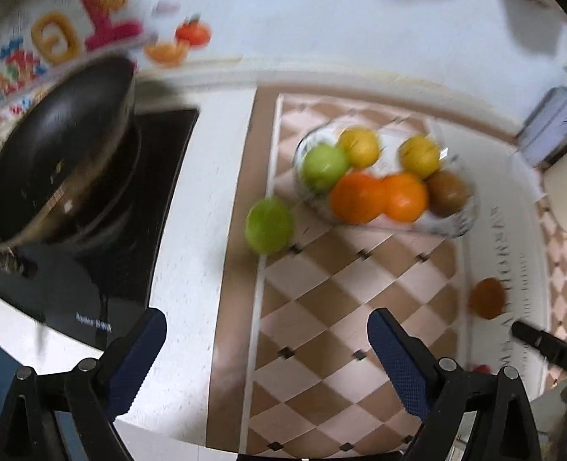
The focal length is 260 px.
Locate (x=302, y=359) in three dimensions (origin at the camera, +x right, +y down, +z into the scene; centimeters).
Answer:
(2.4, 14.6, 26.7)

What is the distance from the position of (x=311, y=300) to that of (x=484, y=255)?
282 millimetres

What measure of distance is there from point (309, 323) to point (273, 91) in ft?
1.227

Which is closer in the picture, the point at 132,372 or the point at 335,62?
the point at 132,372

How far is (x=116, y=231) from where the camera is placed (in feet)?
1.024

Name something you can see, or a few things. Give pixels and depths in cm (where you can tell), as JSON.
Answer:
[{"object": "checkered mat", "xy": [348, 329], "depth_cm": 27.9}, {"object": "black pan", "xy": [57, 160], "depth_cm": 29.1}, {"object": "oval patterned fruit plate", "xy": [456, 226], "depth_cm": 30.5}, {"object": "spray can", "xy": [554, 127]}, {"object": "loose dark orange fruit", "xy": [487, 298]}, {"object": "loose green fruit", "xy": [269, 224], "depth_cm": 27.3}]

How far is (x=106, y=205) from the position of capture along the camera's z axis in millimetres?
265

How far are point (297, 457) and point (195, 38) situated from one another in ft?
2.049

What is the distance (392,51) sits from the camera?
1.077ft

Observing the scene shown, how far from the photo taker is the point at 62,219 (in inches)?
7.85

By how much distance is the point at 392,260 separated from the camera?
30.7 cm

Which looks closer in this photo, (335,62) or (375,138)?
(375,138)

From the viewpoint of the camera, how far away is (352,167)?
32.0cm

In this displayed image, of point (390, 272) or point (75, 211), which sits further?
point (390, 272)

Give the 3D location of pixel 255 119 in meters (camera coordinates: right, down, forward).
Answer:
(-0.042, -0.177, 0.384)

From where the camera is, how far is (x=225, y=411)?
0.242 meters

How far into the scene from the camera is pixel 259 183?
0.343m

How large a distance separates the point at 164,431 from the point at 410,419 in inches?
12.31
